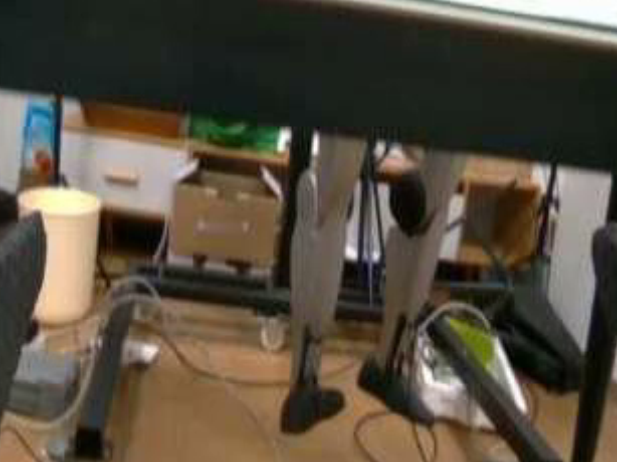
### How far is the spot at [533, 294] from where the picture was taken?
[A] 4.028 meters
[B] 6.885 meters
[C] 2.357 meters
[C]

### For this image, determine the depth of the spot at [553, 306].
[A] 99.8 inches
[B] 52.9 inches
[A]

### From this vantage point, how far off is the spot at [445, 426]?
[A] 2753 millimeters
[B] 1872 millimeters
[B]

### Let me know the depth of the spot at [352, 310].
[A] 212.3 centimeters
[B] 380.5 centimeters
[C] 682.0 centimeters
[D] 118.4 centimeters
[A]

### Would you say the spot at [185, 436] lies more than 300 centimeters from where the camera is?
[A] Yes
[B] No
[B]

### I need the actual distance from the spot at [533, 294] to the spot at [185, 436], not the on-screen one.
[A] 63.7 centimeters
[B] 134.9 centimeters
[B]

